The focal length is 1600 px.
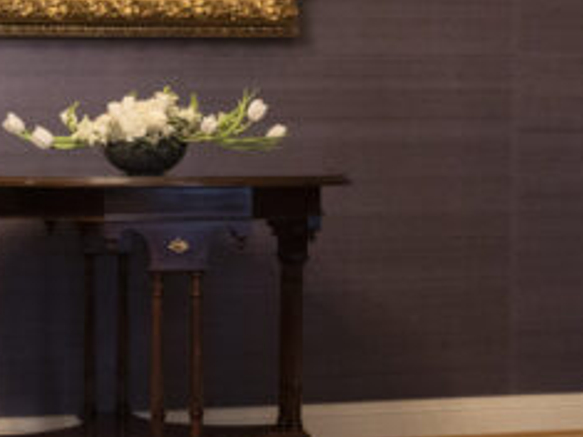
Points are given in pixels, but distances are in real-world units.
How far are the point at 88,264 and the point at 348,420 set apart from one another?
107 cm

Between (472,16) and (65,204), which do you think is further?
(472,16)

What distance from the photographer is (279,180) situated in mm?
4051

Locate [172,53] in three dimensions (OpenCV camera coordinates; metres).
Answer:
(-0.37, -0.51, 4.96)

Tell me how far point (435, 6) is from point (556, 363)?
4.16 feet

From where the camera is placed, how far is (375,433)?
205 inches

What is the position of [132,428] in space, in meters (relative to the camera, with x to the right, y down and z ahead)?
(-0.45, 0.59, 4.48)

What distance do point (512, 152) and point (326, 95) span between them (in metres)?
0.68

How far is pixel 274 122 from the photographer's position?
505 centimetres

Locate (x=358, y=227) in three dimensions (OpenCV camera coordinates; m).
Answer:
(0.22, 0.03, 5.17)

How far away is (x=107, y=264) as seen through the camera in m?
4.92

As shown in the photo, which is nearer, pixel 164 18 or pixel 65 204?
pixel 65 204

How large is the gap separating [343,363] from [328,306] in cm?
19

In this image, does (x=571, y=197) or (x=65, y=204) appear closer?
(x=65, y=204)

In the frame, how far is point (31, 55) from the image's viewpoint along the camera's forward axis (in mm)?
4828

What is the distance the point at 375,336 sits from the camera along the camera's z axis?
5207 millimetres

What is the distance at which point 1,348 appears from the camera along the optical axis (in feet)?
15.9

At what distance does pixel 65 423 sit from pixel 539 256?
1.67 meters

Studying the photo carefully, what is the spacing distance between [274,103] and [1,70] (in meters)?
0.86

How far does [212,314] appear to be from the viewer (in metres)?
5.04

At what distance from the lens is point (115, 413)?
15.2 ft
